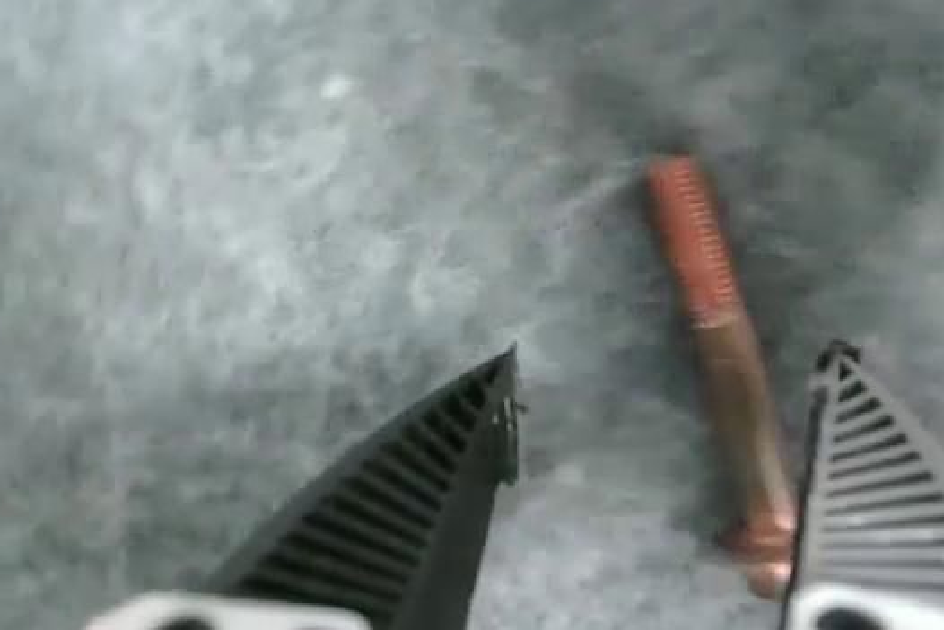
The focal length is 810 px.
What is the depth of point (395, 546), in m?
0.09
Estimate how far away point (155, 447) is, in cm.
14.5
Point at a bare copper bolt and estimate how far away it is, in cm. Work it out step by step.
Pixel: (713, 332)
Opposite edges: (679, 155), (775, 594)
Size in pixels = √((775 - 679)² + (594 - 155)²) = 449 px
Actual size ≈ 7.5 cm
Depth = focal length · actual size / size in pixels = 810 · 7.5 / 449 = 13.5 cm
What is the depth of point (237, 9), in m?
0.14
